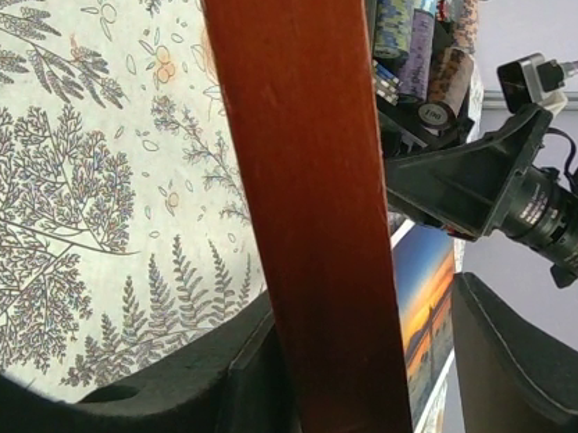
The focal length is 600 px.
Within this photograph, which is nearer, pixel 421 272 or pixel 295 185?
pixel 295 185

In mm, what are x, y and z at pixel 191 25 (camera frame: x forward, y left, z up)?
(321, 50, 100)

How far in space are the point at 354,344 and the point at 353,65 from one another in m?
0.043

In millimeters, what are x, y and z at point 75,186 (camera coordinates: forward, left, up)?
(265, 86, 13)

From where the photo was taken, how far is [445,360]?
874 mm

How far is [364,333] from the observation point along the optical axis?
0.091m

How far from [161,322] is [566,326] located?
2.697ft

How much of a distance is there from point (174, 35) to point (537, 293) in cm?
84.9

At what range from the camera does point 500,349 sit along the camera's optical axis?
0.288 ft

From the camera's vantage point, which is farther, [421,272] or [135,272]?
[421,272]

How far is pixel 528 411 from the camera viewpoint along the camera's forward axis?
6.2 cm

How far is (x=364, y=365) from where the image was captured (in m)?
0.094

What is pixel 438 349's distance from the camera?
2.739 ft

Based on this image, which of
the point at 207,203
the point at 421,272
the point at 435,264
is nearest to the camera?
the point at 207,203

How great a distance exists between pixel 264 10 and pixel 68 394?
239mm

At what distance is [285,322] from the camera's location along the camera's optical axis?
0.298 ft

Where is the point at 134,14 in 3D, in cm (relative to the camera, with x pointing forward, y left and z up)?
(28.6, 6.9, 9.3)

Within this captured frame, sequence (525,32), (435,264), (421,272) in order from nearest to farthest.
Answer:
(421,272), (435,264), (525,32)

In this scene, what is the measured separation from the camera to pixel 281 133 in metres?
0.078

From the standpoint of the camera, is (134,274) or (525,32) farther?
(525,32)

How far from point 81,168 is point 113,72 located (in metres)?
0.046

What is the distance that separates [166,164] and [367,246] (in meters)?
0.240

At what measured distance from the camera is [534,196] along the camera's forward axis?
1.392 feet
